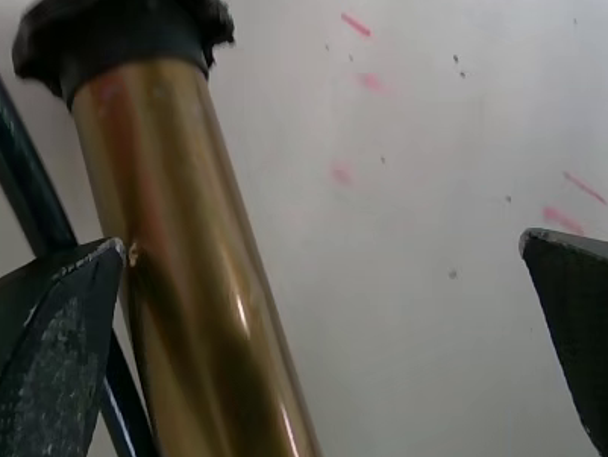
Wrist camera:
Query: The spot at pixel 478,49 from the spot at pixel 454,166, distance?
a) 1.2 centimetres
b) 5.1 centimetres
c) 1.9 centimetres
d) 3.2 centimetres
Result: b
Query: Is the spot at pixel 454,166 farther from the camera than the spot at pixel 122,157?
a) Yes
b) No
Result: a
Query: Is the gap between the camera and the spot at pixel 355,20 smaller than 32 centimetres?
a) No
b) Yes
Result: b
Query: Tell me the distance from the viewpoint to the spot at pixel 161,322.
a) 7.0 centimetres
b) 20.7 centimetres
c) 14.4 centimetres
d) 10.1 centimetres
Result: d
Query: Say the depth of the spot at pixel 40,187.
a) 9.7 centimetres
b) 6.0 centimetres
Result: a
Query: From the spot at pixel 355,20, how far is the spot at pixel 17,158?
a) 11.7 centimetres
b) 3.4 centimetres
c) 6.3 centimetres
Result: a
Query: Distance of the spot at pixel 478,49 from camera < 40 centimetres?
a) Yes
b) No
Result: a
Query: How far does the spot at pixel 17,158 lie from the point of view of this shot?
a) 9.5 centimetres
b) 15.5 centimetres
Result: a
